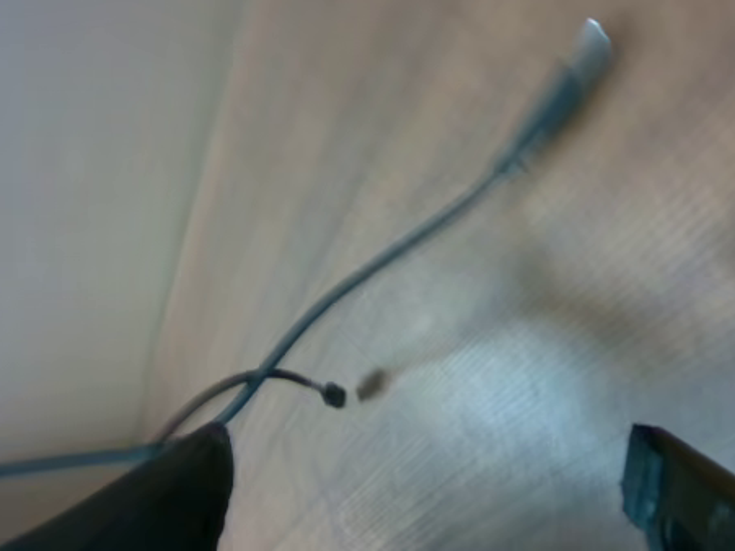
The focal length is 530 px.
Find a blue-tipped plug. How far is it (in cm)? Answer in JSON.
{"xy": [563, 100], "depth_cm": 16.3}
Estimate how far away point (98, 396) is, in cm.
70.9
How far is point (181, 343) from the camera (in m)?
0.55
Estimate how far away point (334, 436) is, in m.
0.28
